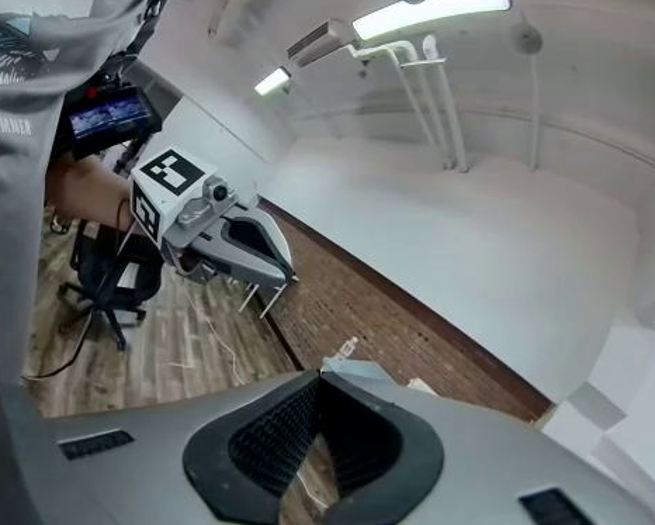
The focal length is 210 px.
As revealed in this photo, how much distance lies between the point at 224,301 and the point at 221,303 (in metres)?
0.06

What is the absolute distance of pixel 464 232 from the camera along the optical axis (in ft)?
5.21

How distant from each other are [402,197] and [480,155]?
906 mm

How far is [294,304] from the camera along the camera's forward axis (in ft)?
8.37

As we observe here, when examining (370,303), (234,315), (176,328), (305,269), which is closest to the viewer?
(176,328)

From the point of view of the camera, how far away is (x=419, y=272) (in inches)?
66.75

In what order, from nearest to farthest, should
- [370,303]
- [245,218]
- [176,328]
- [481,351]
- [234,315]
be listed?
[245,218], [481,351], [176,328], [370,303], [234,315]

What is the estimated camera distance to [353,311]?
205.6 cm

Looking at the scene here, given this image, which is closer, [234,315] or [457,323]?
[457,323]

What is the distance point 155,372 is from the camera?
3.291ft

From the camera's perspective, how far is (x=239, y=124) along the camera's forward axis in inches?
141.49

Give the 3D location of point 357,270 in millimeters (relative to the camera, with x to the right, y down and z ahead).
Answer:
(318, 89, 2224)

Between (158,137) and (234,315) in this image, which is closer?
(234,315)

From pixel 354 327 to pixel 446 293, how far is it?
2.906 feet

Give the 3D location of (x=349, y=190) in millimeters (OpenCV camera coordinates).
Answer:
(279, -913, 2633)

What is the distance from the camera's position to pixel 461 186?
175.1 centimetres

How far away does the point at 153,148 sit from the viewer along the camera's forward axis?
2.90 metres

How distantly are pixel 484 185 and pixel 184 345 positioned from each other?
2838mm

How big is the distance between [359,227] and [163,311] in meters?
2.05

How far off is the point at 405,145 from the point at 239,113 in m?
3.24

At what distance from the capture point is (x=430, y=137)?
5.899ft

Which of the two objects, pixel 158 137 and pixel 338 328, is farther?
pixel 158 137

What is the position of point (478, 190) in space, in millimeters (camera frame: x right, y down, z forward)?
(1348, -643, 1637)
